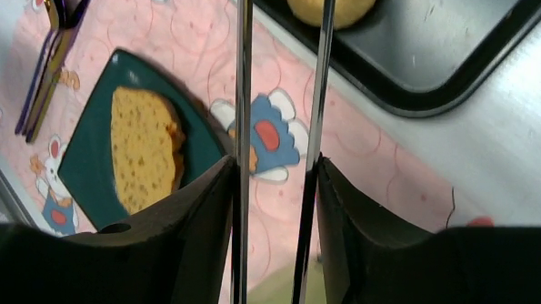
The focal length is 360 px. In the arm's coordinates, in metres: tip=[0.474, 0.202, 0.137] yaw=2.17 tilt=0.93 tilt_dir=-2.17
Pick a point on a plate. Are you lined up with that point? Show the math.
Plate: pixel (85, 171)
Going straight down, the gripper lands at: (354, 142)
Gap right in the picture ≈ -0.281 m
Gap up in the picture ≈ -0.044 m
Picture right, in the arm's axes = (cos(yaw), sin(yaw)) = (cos(2.17), sin(2.17)) = (-0.564, 0.826)
Picture up, in the arm's axes = (-sin(yaw), cos(yaw)) = (-0.826, -0.564)
Move = gap right × picture right + gap up × picture up = -0.281 × (-0.564, 0.826) + (-0.044) × (-0.826, -0.564) = (0.195, -0.207) m
New position = tip + move = (0.474, 0.202) + (0.195, -0.207) = (0.669, -0.005) m
Length of the move = √(0.195² + (-0.207)²) = 0.284 m
Lined up (within 0.02 m)? 0.284 ≥ 0.02, so no
